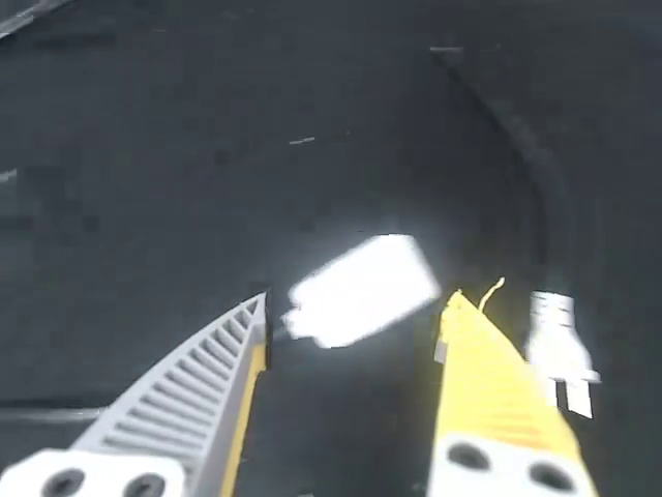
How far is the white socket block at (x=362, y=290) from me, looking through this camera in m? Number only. 0.215
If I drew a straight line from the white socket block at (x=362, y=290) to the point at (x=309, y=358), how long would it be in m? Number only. 0.039
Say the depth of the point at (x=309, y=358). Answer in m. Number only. 0.208
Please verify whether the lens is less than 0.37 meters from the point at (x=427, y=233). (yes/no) Yes
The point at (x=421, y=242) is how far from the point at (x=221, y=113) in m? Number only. 0.110
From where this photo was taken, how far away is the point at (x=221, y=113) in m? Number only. 0.215
